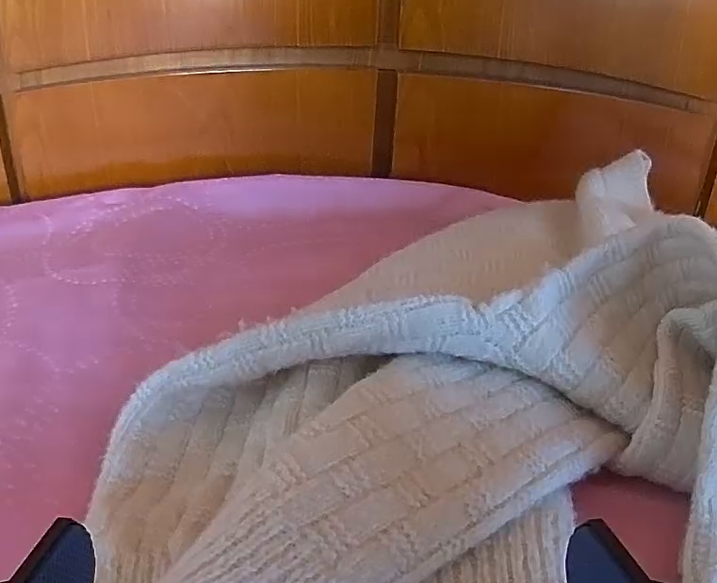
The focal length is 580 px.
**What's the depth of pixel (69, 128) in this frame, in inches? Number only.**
20

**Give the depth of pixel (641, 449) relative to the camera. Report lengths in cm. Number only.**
26

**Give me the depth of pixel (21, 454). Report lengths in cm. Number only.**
28

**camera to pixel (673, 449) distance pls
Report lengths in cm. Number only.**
26

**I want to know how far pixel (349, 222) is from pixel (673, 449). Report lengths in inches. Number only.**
13

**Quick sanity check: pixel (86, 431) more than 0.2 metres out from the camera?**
Yes

